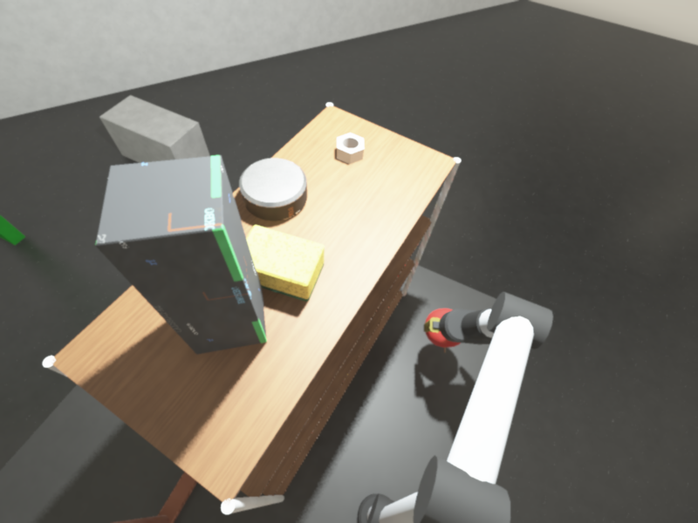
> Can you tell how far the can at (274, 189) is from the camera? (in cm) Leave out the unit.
45.4
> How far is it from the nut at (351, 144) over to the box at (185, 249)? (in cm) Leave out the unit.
37.5
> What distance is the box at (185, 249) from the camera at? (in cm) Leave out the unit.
22.8
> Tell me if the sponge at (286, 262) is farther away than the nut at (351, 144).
no
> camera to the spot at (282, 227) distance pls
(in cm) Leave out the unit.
46.8
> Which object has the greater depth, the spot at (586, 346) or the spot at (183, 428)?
spot at (586, 346)
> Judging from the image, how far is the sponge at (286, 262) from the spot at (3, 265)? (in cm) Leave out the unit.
213.6
